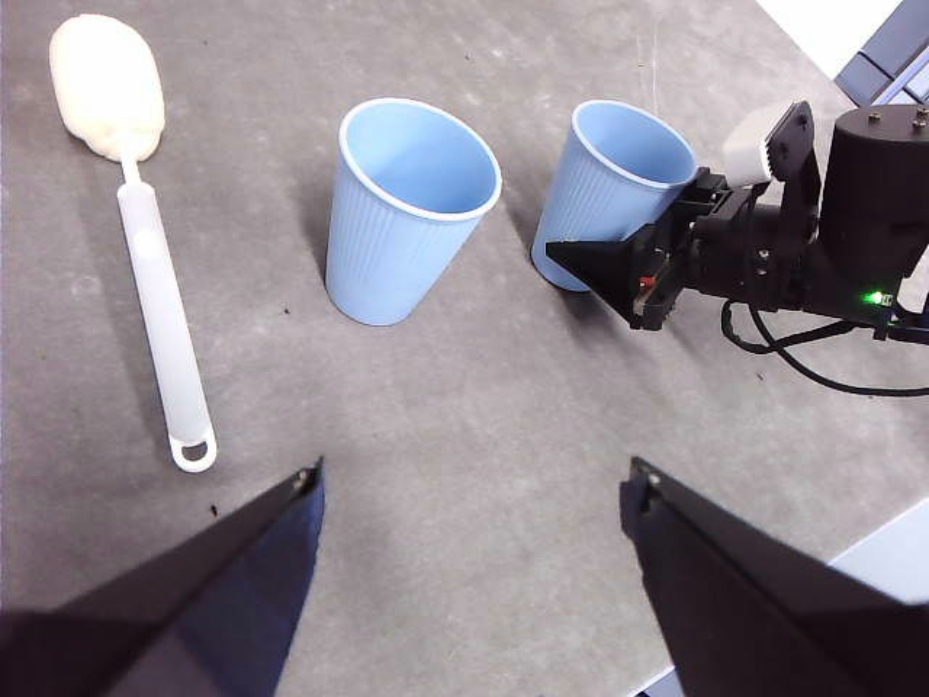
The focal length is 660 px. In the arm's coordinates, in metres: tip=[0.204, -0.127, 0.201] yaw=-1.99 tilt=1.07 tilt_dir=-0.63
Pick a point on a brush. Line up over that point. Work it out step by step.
Brush: pixel (147, 278)
Spot straight below the gripper: (311, 686)
Offset right in the image ≈ -0.113 m
Offset up in the image ≈ 0.173 m
Image right, in the arm's axes = (cos(yaw), sin(yaw)) = (cos(-1.99), sin(-1.99)) = (-0.407, -0.913)
Image up, in the arm's axes = (-sin(yaw), cos(yaw)) = (0.913, -0.407)
Move = offset right × image right + offset up × image up = -0.113 × (-0.407, -0.913) + 0.173 × (0.913, -0.407) = (0.204, 0.033) m
Goal = tip + move = (0.204, -0.127) + (0.204, 0.033) = (0.408, -0.094) m
Distance to move = √(0.204² + 0.033²) = 0.207 m
Lined up already (within 0.02 m)? 0.207 ≥ 0.02, so no
